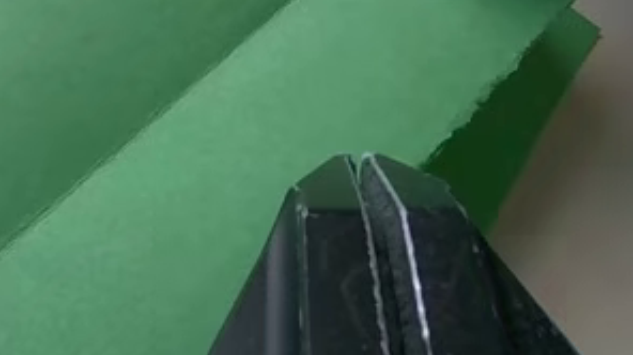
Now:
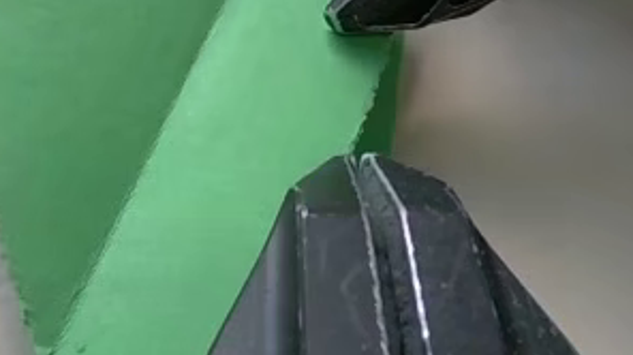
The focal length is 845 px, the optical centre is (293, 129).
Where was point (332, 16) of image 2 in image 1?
moved
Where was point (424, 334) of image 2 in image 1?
on the gripper
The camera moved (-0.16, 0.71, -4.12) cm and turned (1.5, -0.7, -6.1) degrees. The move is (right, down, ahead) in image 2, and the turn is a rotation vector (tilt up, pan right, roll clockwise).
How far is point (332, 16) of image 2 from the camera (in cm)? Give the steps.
Same point in image 1: it moved, so can't triangulate
Depth by eye ≈ 16.2 cm
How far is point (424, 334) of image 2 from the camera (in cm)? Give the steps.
Same point in image 1: it moves with the camera, so can't triangulate
Depth by eye ≈ 6.3 cm
